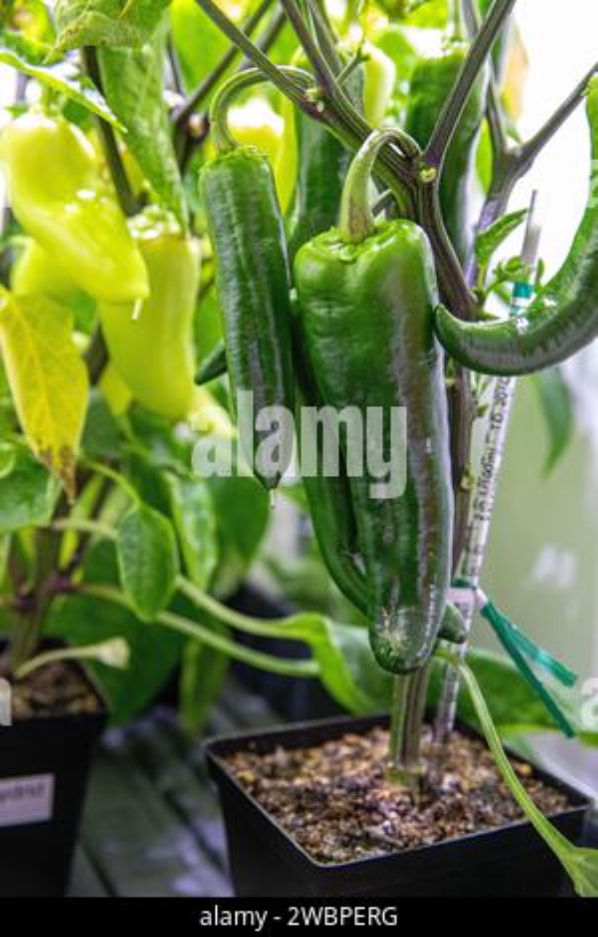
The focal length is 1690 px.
The distance between the lens and the green leaf at [146, 116] is 59.7 cm.
From the viewpoint of this photo, the green chili pepper at [387, 373] is 48.7 cm away.
The actual distance between the black plastic pot at [381, 874] and the green chili pepper at [387, 373] is close to 17.4 cm.
Measured point to point, point [294, 339] and the plant support stake at [487, 487] are 10.4 cm apart.
The green leaf at [146, 116] and point [365, 702] are 24.8 cm apart.
Point [122, 94] sits 59.3 cm from the camera.
The range from the camera to the black plastic pot at [381, 874] is 55.4 cm.
